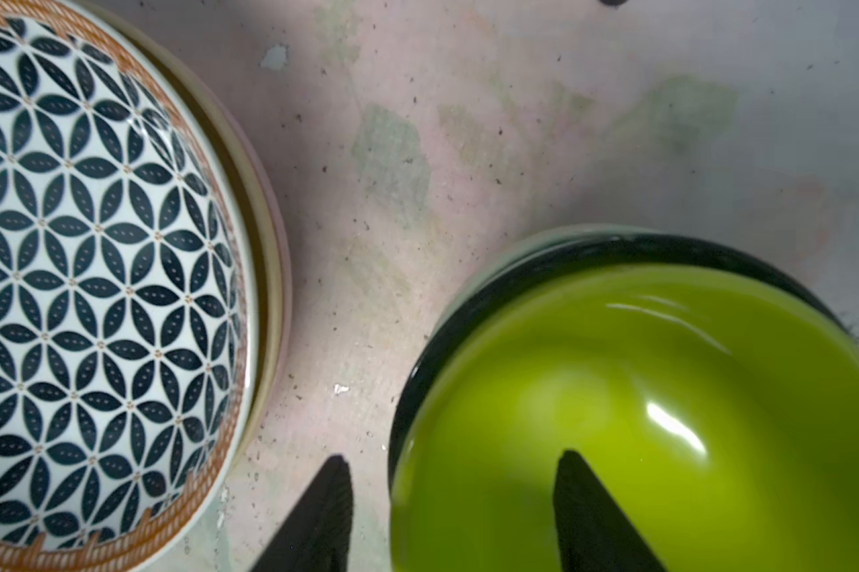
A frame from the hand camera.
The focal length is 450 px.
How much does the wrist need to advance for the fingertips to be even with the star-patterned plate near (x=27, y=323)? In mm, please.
90 mm

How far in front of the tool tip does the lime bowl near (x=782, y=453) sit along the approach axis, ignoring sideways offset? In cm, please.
1.5 cm

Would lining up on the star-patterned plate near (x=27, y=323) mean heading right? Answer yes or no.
no

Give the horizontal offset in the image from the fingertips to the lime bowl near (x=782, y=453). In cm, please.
right 8.7 cm

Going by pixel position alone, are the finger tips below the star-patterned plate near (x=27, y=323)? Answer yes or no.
yes

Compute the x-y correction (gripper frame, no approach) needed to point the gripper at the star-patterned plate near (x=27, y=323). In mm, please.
left 174 mm and down 32 mm

